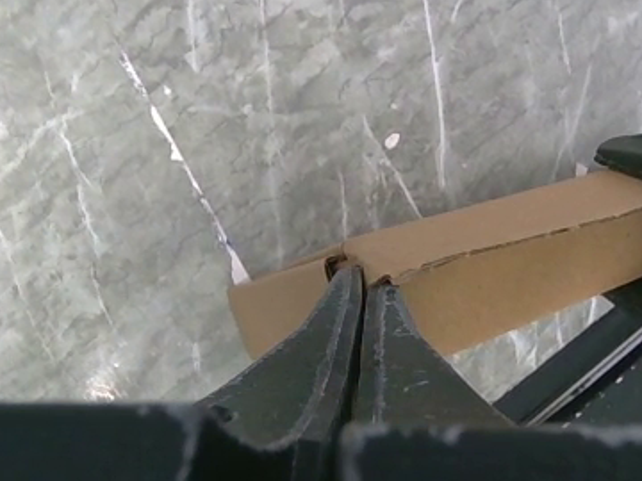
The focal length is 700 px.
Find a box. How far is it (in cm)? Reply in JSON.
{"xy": [484, 269], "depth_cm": 16.1}
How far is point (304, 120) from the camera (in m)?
0.292
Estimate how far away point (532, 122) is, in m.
0.342
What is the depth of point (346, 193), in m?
0.300
